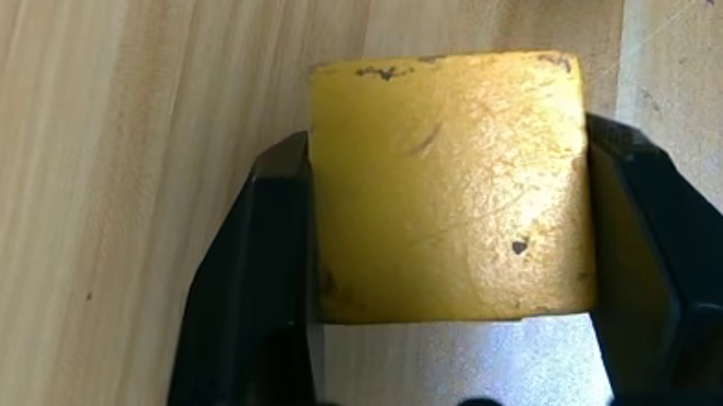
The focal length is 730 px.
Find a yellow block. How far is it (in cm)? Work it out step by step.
Position in the image: (449, 159)
Endpoints: (442, 57), (458, 317)
Size in the image = sqrt((458 - 442)^2 + (317 - 57)^2) = 260 px
Actual size ≈ 3.8 cm
Depth = focal length * actual size / size in the image = 730 * 3.8 / 260 = 10.7 cm
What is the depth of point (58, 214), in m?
0.23
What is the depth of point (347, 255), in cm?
10.7
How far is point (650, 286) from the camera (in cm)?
8.5
